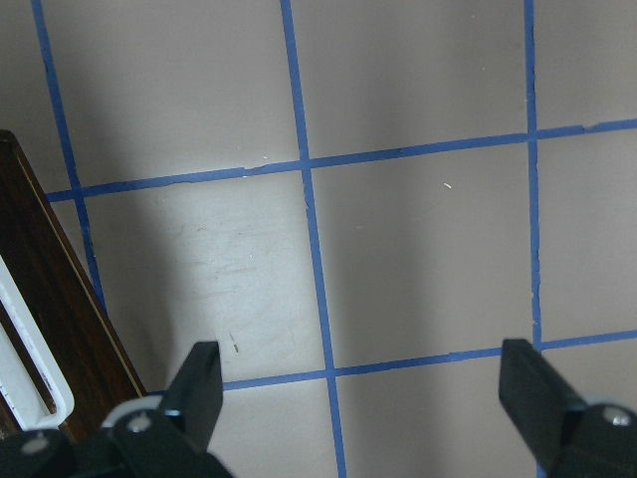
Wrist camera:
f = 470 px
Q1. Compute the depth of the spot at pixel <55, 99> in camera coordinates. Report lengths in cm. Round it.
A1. 46 cm

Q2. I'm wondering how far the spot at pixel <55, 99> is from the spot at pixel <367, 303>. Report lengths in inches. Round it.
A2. 15 in

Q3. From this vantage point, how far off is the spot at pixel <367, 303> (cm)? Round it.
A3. 51 cm

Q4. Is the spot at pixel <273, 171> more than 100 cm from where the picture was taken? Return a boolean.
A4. false

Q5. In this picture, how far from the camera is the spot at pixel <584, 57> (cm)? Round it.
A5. 47 cm

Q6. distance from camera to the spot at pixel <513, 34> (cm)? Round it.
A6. 46 cm

